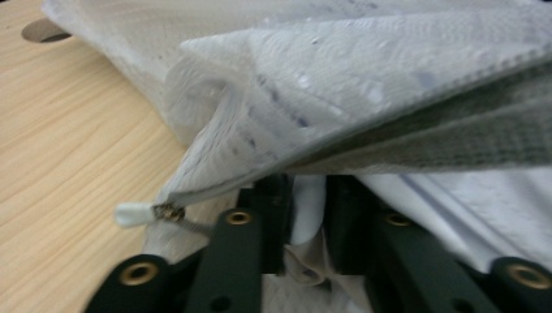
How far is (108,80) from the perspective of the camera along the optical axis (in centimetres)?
22.8

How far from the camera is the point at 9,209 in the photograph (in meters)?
0.157

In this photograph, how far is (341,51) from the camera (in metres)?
0.062

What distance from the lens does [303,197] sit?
8.8 cm

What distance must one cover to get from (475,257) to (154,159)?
17.4 centimetres

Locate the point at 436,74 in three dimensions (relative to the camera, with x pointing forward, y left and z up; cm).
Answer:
(4.8, -2.7, 1.4)

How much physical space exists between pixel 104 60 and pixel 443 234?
0.277 meters

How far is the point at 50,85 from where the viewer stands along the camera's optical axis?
0.221 meters

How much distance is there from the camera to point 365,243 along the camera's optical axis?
0.257ft

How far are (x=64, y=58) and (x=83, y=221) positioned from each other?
16.7cm

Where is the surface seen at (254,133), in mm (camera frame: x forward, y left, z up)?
(71, 5, 6)

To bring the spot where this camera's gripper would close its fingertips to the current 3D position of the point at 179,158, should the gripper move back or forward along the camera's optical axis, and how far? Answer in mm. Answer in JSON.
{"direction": "forward", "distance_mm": 72}

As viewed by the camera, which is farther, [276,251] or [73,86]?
[73,86]

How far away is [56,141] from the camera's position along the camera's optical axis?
0.188 metres

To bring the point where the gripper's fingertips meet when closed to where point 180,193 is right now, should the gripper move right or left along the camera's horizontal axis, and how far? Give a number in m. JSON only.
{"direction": "left", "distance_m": 0.043}

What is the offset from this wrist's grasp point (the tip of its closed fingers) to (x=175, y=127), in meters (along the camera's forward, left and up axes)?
(0.070, 0.075, 0.027)

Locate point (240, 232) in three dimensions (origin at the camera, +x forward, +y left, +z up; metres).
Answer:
(0.066, 0.008, -0.018)

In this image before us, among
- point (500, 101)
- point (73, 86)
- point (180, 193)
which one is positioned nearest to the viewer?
point (500, 101)

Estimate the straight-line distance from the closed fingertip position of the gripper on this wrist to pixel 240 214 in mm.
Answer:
45

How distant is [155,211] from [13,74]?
0.198 m

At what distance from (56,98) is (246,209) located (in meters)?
0.217

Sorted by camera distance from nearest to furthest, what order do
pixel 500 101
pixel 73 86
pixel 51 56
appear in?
pixel 500 101, pixel 73 86, pixel 51 56

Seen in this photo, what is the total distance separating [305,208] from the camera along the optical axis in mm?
87

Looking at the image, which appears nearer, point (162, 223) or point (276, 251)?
point (276, 251)

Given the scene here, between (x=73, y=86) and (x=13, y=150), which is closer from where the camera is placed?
(x=13, y=150)

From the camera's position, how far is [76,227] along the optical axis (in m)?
0.154

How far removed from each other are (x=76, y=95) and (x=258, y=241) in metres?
0.224
